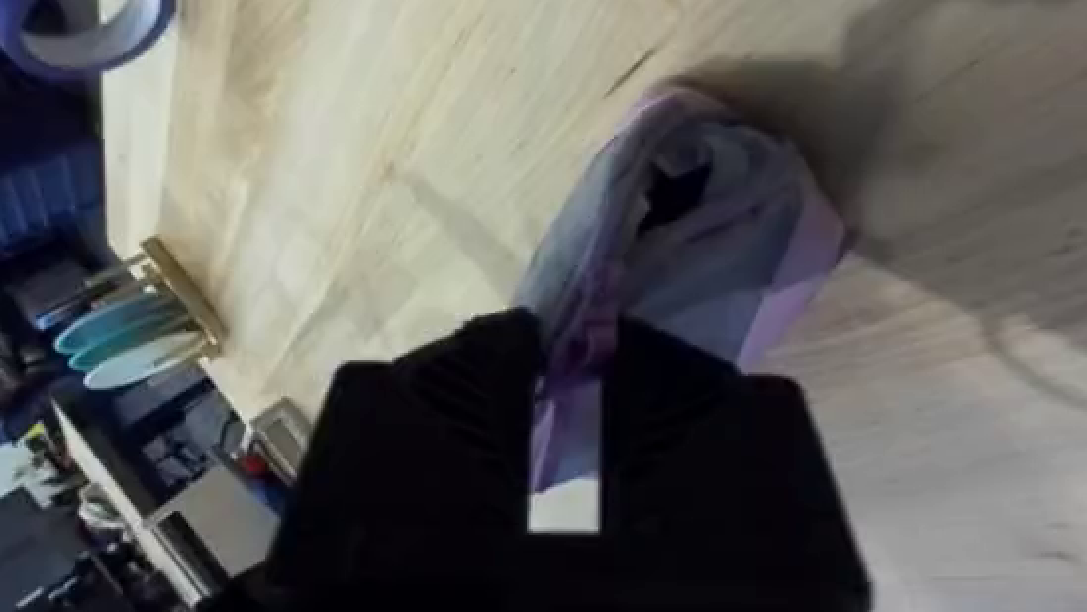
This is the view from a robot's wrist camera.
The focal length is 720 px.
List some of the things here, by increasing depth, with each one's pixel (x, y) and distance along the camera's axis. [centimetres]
1. teal plate: [109, 319], 68.0 cm
2. teal plate: [165, 319], 70.3 cm
3. white plate: [141, 363], 71.5 cm

